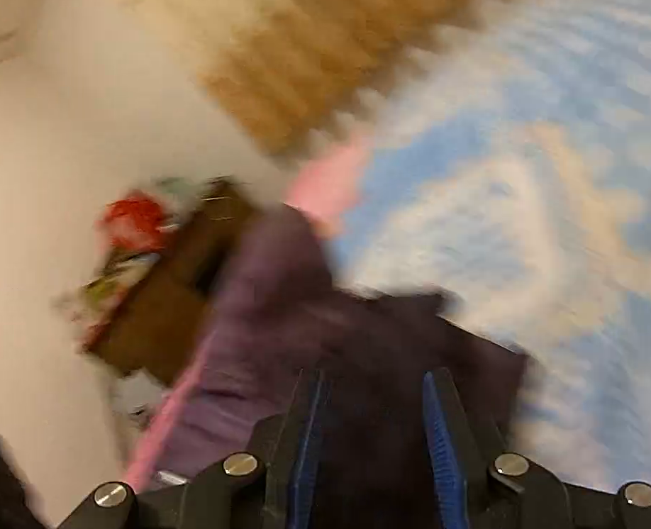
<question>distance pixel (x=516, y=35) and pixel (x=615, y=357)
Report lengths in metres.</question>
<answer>0.85 m.</answer>
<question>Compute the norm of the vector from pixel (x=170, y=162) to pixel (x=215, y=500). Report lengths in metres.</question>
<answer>2.82 m.</answer>
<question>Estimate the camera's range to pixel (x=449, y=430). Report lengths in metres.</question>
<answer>0.08 m.</answer>
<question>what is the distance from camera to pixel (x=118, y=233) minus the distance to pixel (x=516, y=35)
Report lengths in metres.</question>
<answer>1.54 m.</answer>
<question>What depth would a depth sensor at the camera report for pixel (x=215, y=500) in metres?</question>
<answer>0.06 m.</answer>
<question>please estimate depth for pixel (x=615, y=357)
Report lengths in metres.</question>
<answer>0.18 m.</answer>
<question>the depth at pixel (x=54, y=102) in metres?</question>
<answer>2.47 m.</answer>
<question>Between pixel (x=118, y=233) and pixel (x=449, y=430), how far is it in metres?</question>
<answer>2.56 m.</answer>
